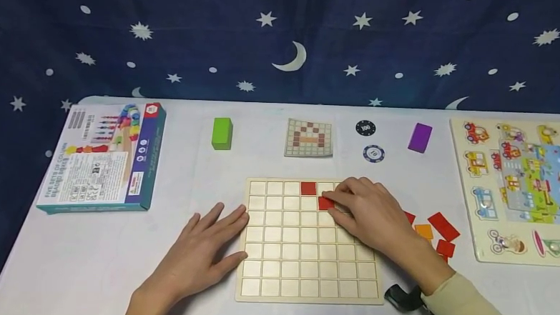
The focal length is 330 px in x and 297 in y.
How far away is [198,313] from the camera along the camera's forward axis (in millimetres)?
493

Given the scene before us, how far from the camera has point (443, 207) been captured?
557 mm

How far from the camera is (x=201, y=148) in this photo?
0.627 meters

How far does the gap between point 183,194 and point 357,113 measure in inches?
14.90

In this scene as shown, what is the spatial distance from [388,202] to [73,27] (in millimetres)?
568

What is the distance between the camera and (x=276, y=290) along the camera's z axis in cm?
50.5

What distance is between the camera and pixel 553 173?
22.86 inches

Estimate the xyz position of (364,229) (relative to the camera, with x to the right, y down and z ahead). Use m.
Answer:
(0.121, 0.115, 0.475)

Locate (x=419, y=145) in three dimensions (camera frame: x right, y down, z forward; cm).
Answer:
(26.1, -2.5, 61.8)

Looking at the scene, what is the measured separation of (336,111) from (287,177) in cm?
19.7

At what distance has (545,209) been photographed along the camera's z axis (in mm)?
550

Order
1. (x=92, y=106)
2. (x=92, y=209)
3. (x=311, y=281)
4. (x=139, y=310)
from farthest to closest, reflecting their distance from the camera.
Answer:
(x=92, y=106) > (x=92, y=209) > (x=311, y=281) > (x=139, y=310)

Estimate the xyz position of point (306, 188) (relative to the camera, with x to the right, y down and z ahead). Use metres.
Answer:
(0.047, 0.061, 0.583)

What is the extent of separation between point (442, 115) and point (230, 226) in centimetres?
46.9

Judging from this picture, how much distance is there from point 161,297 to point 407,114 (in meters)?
0.548

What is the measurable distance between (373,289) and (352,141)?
0.289 metres

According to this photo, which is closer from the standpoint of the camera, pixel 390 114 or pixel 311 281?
pixel 311 281

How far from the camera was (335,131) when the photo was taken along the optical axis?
0.645 m

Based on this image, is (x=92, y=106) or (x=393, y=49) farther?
(x=92, y=106)

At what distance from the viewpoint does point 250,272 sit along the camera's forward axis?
51.7 cm

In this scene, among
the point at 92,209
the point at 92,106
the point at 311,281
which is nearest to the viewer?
the point at 311,281

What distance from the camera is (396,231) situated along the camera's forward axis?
449 mm

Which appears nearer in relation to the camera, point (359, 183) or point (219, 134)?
point (359, 183)
